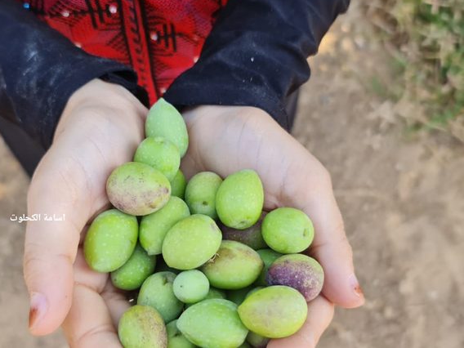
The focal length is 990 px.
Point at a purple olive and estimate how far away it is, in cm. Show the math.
Position in the image: (297, 274)
Endpoints: (269, 267), (323, 282)
Apparent size = sqrt((323 - 269)**2 + (282 - 267)**2) = 56 px
Actual size ~ 2.3 cm
Depth = focal length * actual size / apparent size = 990 * 2.3 / 56 = 40.7 cm
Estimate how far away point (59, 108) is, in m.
0.450
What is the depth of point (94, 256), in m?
0.419
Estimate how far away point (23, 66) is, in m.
0.453
